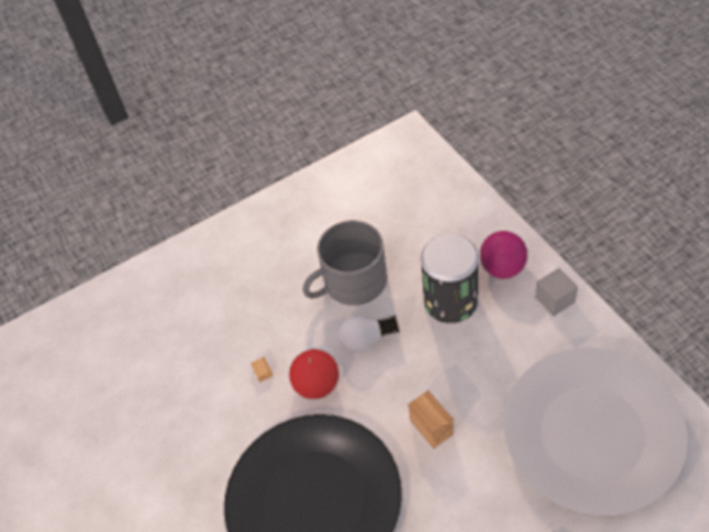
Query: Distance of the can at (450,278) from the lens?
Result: 1124 mm.
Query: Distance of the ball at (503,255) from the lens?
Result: 1195 mm.
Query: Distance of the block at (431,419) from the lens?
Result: 1085 mm.
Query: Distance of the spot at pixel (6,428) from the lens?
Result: 1191 mm.
